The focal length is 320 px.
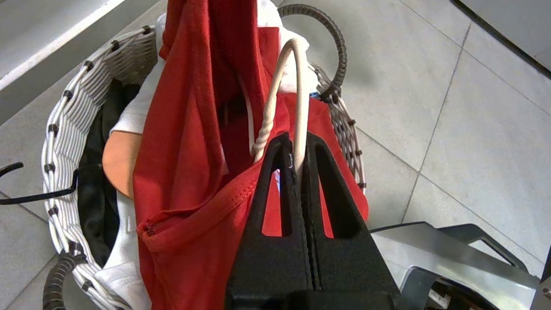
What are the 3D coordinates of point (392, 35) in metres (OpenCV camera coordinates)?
(0.396, -0.402, 1.066)

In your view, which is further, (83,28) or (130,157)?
(83,28)

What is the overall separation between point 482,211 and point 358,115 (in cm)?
46.0

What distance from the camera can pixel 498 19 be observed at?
1209 mm

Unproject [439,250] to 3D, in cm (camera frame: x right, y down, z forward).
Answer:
(27.2, 15.9, 52.7)

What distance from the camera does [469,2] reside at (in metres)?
1.216

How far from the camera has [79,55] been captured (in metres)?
0.677

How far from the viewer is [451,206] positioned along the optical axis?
0.891 m

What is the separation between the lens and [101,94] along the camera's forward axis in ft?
1.270

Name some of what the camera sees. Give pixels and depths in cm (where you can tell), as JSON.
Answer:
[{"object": "hanger", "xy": [34, 198]}, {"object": "grey appliance", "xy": [520, 20], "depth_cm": 117.2}, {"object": "pale grey tiled floor", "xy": [466, 138], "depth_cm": 100.6}]

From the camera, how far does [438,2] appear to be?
1221 millimetres

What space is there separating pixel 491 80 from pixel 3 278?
58.19 inches

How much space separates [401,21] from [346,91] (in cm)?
41.8

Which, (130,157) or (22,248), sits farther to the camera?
(22,248)

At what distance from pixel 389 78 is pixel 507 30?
0.631 meters

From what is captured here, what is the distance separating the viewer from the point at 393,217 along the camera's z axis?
817mm

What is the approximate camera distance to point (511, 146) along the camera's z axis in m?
1.063

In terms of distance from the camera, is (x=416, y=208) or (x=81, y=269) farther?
(x=416, y=208)
